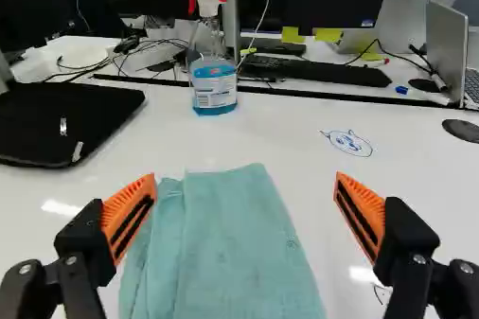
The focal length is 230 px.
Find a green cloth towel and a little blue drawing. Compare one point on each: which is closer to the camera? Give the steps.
Green cloth towel: at (218, 274), depth ≈ 23.1 cm
Little blue drawing: at (348, 142), depth ≈ 46.1 cm
Comparison: 23.1 < 46.1
Answer: green cloth towel
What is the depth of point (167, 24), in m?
0.689
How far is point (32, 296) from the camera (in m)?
0.095
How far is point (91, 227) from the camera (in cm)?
11.4
